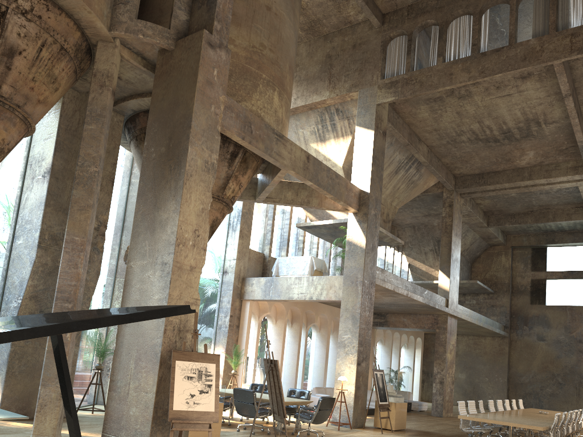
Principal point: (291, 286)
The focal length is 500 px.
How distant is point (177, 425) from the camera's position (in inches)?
258

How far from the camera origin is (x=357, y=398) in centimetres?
1284

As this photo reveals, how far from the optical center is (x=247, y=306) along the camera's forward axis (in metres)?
16.0

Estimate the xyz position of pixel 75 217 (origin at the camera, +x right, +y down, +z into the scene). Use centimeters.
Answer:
(-331, -105, 766)

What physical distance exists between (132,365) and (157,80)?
464 cm

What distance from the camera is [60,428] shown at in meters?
7.45

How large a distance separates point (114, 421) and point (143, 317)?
732 centimetres

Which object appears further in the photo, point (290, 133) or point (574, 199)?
point (574, 199)

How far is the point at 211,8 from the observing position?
8.03 m

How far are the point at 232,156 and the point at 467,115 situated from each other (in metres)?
8.30

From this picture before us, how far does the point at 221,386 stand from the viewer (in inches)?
2416

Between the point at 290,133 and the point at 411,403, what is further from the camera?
the point at 411,403

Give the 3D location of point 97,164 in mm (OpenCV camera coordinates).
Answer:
(-3028, -1897, 7816)

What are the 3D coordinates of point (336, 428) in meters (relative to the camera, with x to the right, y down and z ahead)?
(1.10, 3.51, 12.31)

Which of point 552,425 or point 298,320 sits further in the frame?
point 298,320

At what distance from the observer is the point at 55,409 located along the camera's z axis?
286 inches

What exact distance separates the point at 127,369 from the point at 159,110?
4.12m

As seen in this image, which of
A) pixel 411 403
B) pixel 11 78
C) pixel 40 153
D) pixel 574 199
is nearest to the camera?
pixel 11 78

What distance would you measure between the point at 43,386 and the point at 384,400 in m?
8.17

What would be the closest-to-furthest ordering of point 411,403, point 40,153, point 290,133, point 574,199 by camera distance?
point 40,153 < point 290,133 < point 411,403 < point 574,199

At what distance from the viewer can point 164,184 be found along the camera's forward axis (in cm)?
764

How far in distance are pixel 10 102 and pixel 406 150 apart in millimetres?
13062

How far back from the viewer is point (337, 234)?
17971 millimetres
